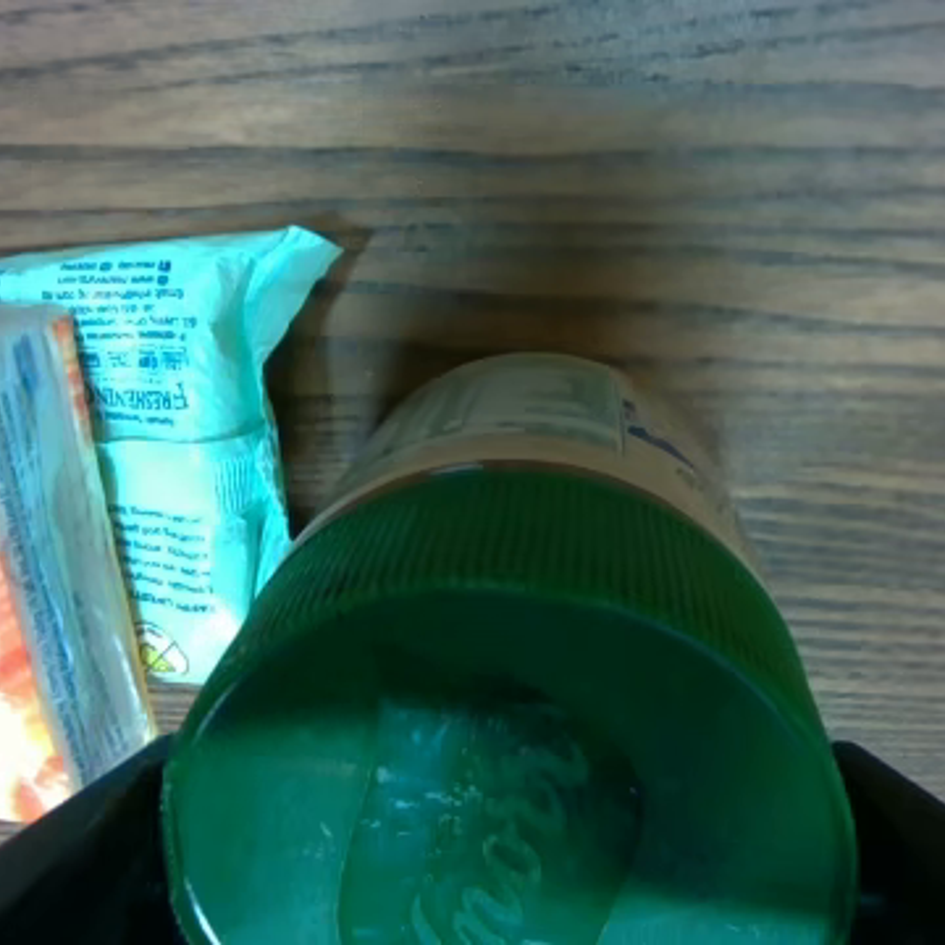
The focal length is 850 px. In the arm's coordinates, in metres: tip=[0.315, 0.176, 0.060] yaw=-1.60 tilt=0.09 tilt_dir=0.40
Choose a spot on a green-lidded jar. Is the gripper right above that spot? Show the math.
Green-lidded jar: pixel (505, 757)
Where the gripper would land: (515, 781)
Error right in the picture ≈ 0.000 m
Error up in the picture ≈ 0.016 m
Picture right, in the arm's axes = (cos(yaw), sin(yaw)) = (cos(-1.60), sin(-1.60)) = (-0.029, -1.000)
Picture up, in the arm's axes = (-sin(yaw), cos(yaw)) = (1.000, -0.029)
Move = error right * picture right + error up * picture up = 0.000 * (-0.029, -1.000) + 0.016 * (1.000, -0.029) = (0.016, 0.000) m
Target = tip + move = (0.315, 0.176) + (0.016, 0.000) = (0.331, 0.176) m
Distance to move = sqrt(0.016^2 + 0.000^2) = 0.016 m
Lined up (within 0.02 m)? 0.016 < 0.02, so yes
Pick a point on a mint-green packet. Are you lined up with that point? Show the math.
Mint-green packet: pixel (185, 305)
Where the gripper would land: (515, 781)
Error right in the picture ≈ -0.050 m
Error up in the picture ≈ 0.046 m
Picture right, in the arm's axes = (cos(yaw), sin(yaw)) = (cos(-1.60), sin(-1.60)) = (-0.029, -1.000)
Picture up, in the arm's axes = (-sin(yaw), cos(yaw)) = (1.000, -0.029)
Move = error right * picture right + error up * picture up = -0.050 * (-0.029, -1.000) + 0.046 * (1.000, -0.029) = (0.047, 0.049) m
Target = tip + move = (0.315, 0.176) + (0.047, 0.049) = (0.362, 0.225) m
Distance to move = sqrt(0.047^2 + 0.049^2) = 0.068 m
Lined up (within 0.02 m)? 0.068 >= 0.02, so no
